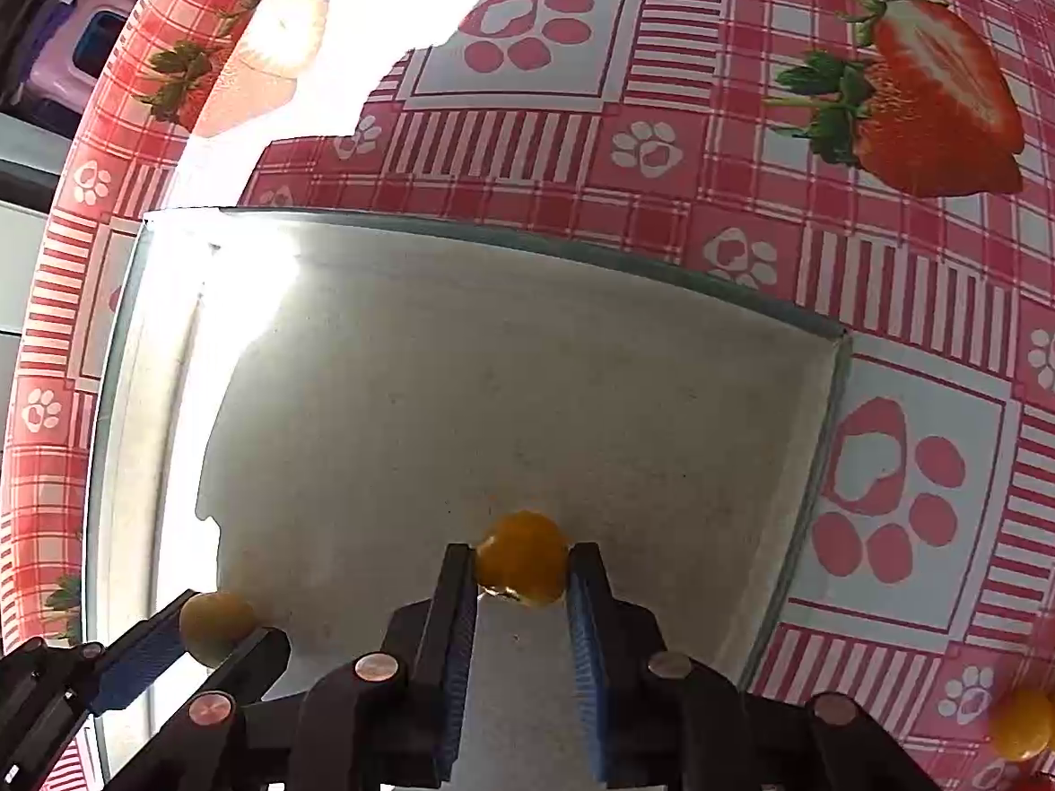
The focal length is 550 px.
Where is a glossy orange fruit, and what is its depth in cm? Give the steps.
Location: (521, 558)
Opposite edges: (517, 602), (523, 510)
Size in the image = sqrt((523 - 517)^2 + (602 - 510)^2) = 92 px
True size: about 2.1 cm
Depth = focal length * true size / size in the image = 550 * 2.1 / 92 = 12.6 cm
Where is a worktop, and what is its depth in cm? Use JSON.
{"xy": [710, 189], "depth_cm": 12.9}
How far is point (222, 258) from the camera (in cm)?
17.8
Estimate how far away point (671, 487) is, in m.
0.127
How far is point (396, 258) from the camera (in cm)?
14.1
